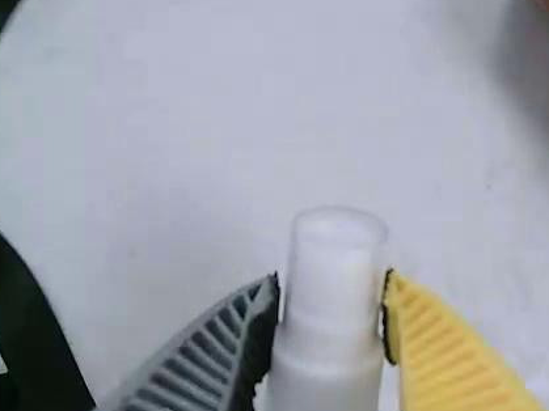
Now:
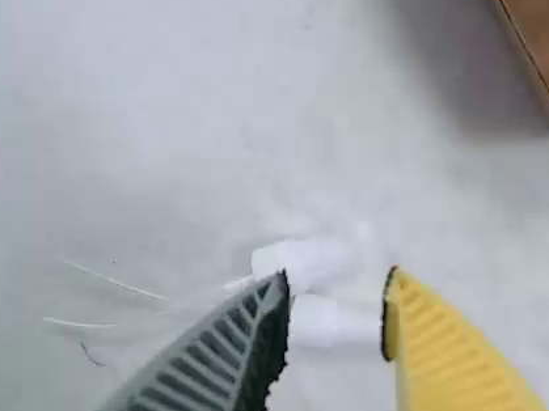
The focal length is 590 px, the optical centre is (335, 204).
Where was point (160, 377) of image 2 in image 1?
on the gripper
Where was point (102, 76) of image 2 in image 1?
[271, 220]
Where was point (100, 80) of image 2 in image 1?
[270, 224]
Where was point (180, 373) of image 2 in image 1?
on the gripper
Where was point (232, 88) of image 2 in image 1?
[389, 202]
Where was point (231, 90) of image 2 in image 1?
[389, 205]
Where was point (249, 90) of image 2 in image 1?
[406, 200]
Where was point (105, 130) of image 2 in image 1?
[286, 266]
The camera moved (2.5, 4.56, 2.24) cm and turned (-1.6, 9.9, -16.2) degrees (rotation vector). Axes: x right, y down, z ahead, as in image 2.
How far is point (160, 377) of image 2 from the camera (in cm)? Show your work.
In image 1: it moves with the camera, so can't triangulate
Depth by eye ≈ 9.8 cm
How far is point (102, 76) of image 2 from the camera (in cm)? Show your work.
In image 1: (271, 220)
Lens distortion: small
Corrected for the turn = (271, 220) rotated by (1.6, -9.9, 16.2) degrees = (167, 170)
Shift in y = 170 - 76 = 94 px
Pixels from centre = 170 - 204 = -34 px
Depth = (focal length · move down - pixels from centre · move ahead) / shift = (590 · 4.56 - (-34) · 2.24) / 94 = (2690.4 - (-76.16)) / 94 = 2766.56 / 94 = 29.4 cm
